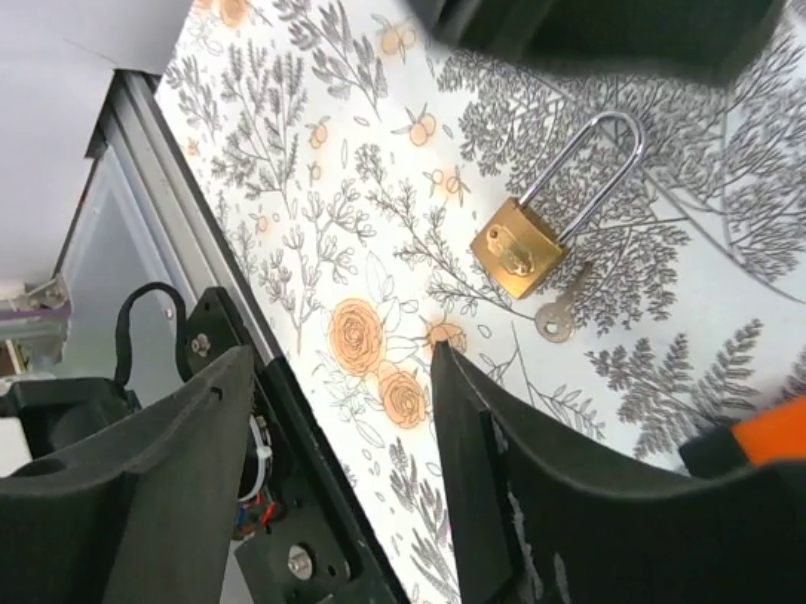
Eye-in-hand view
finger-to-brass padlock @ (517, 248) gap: 3.9 in.
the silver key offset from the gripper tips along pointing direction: 2.0 in.
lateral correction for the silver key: Right.
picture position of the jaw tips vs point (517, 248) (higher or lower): Lower.
